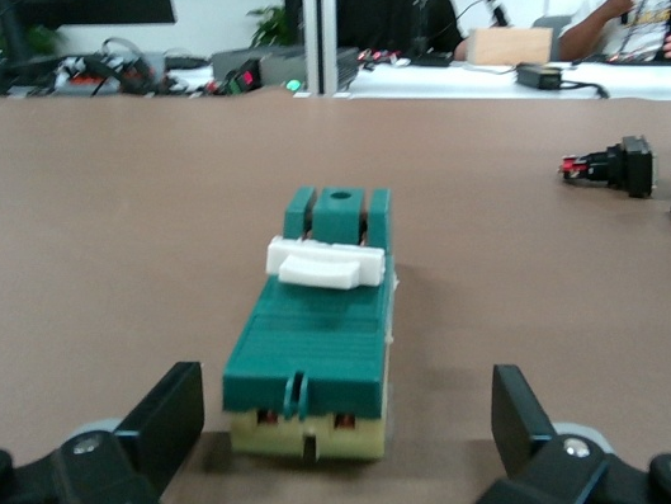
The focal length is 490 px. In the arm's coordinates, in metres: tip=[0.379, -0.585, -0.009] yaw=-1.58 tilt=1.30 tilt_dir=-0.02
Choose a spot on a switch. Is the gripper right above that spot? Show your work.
Switch: pixel (315, 344)
Going straight down, the gripper lands at: (347, 390)
Gap right in the picture ≈ -0.008 m
Gap up in the picture ≈ -0.014 m (measured parallel to the ground, though from here the point appears above the landing spot)
Picture right, in the arm's axes = (cos(yaw), sin(yaw)) = (cos(-1.58), sin(-1.58)) = (-0.009, -1.000)
Picture up, in the arm's axes = (-sin(yaw), cos(yaw)) = (1.000, -0.009)
Move = gap right * picture right + gap up * picture up = -0.008 * (-0.009, -1.000) + (-0.014) * (1.000, -0.009) = (-0.014, 0.008) m
New position = tip + move = (0.379, -0.585) + (-0.014, 0.008) = (0.365, -0.577) m
Distance to move = sqrt((-0.014)^2 + 0.008^2) = 0.016 m
Lined up (within 0.02 m)? 0.016 < 0.02, so yes
